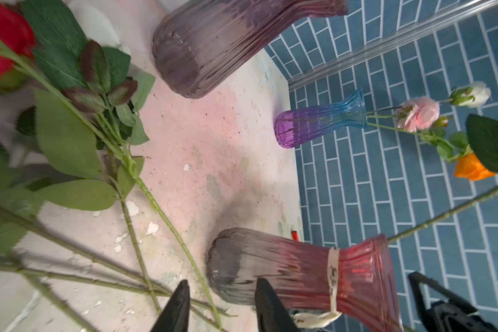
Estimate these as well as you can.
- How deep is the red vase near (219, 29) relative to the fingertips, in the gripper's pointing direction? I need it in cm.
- 19.4 centimetres
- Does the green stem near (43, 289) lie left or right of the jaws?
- left
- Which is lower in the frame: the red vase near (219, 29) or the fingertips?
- the fingertips
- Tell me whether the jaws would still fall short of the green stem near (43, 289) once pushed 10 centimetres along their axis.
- no
